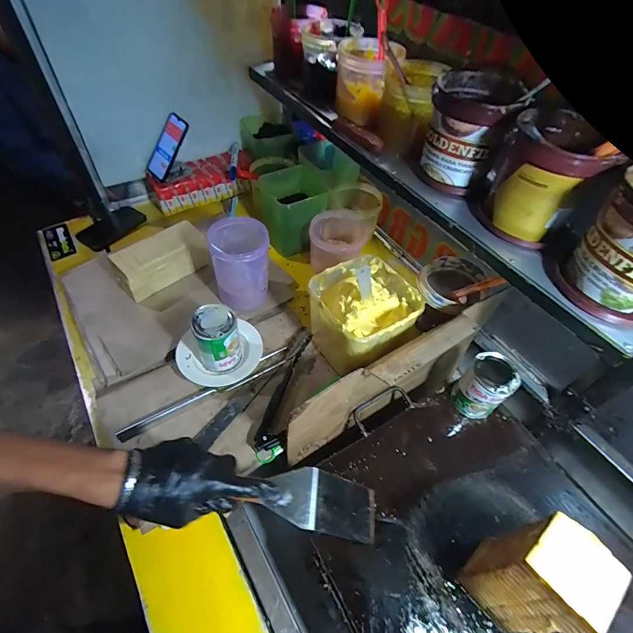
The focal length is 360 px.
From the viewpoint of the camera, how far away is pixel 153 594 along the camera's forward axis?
0.464 metres

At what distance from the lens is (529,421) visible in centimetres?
75.2

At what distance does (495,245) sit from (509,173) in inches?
3.65

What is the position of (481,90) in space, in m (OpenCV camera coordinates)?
(0.241, -0.330, 0.530)

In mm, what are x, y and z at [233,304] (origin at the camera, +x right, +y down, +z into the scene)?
(-167, -24, 734)

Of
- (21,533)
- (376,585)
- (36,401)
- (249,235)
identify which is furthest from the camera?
(36,401)

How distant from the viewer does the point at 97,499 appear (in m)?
0.361

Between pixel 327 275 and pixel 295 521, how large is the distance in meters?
0.375

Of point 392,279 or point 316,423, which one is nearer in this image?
point 316,423

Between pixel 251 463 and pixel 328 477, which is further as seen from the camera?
pixel 251 463

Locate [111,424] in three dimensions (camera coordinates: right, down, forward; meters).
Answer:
(-0.317, 0.167, 0.560)

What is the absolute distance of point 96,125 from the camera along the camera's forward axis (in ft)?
2.339

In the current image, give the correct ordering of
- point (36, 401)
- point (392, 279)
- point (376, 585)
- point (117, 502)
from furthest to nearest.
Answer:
point (36, 401), point (392, 279), point (376, 585), point (117, 502)

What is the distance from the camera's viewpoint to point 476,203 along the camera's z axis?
53.5 cm

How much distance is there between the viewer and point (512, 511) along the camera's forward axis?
544mm

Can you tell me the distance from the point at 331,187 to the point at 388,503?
67.0cm

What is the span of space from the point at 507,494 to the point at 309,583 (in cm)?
36.4

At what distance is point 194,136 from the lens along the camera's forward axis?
862mm

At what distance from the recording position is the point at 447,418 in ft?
2.092

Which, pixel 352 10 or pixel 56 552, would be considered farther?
pixel 56 552

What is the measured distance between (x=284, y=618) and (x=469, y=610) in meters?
0.242

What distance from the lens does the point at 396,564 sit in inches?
19.70

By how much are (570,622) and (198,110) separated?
1.026 meters
